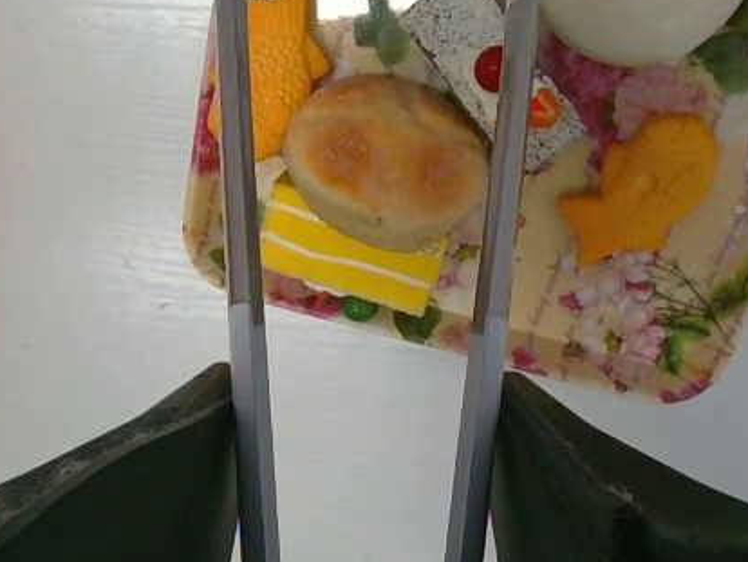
### how much further does the gripper need to advance to be level with the red cherry at pixel (486,67)
Report lengths in centimetres. Answer in JSON.
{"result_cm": 9.9}

### Is the red cherry at pixel (486,67) located on the left relative to the gripper in this image? Answer in JSON.
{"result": false}

### Which way is the round brown bun from the fingertips, left or right, and how far (centimetres)? Answer in JSON. Positive means right.
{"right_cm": 0.5}

### How far must the end effector move forward until its tips are level with the round brown bun (centimetres)? Answer in JSON.
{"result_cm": 8.3}

